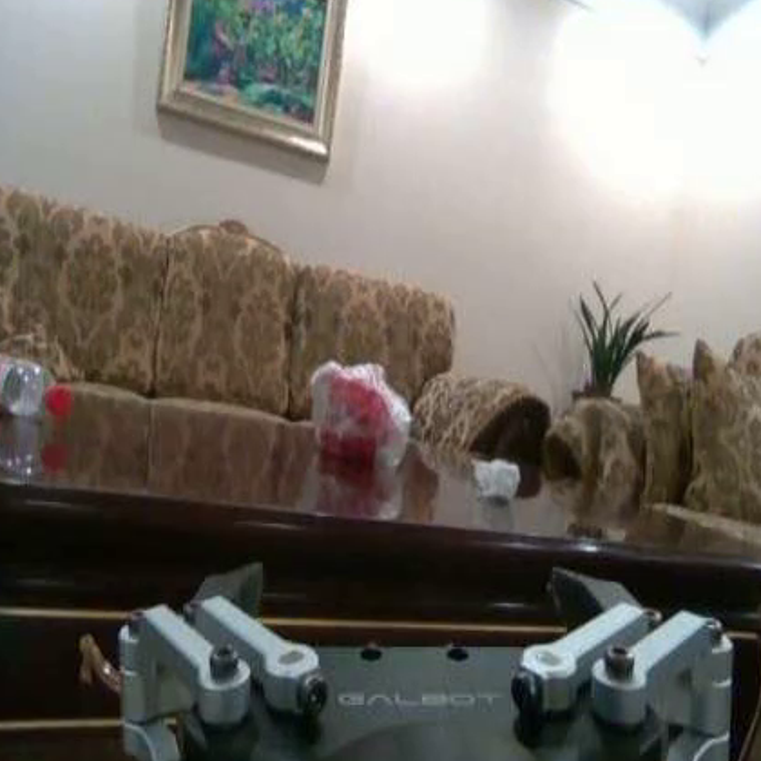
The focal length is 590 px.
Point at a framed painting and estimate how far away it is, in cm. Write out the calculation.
Position in the image: (250, 37)
Opposite edges: (165, 38), (340, 58)
Apparent size = sqrt((340 - 165)^2 + (58 - 38)^2) = 176 px
True size ≈ 79.5 cm
Depth = focal length * true size / apparent size = 590 * 79.5 / 176 = 266.5 cm
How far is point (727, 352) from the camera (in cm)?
310.0
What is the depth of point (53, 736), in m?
0.642
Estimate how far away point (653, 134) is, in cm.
350.7
